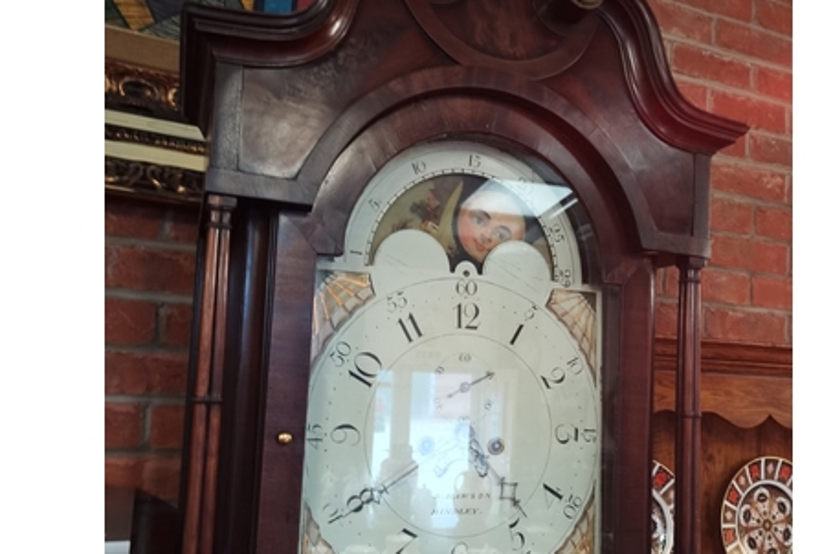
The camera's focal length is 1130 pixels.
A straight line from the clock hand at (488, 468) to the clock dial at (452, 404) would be 0.08 meters long.
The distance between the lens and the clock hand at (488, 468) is 1.19 meters.
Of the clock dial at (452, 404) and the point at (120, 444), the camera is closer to the clock dial at (452, 404).
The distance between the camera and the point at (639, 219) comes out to 1.24 meters.
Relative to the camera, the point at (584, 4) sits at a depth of 1.20 meters.
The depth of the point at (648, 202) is 1.25 meters.
